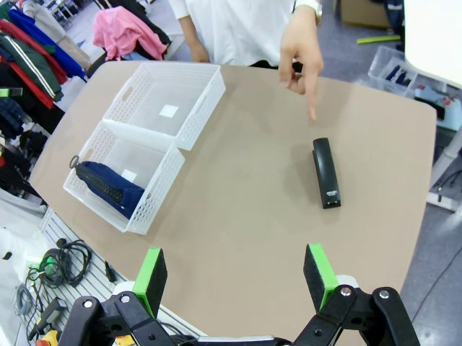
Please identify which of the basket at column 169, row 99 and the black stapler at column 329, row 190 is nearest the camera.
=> the black stapler
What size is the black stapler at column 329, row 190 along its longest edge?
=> I'd guess 11.9 centimetres.
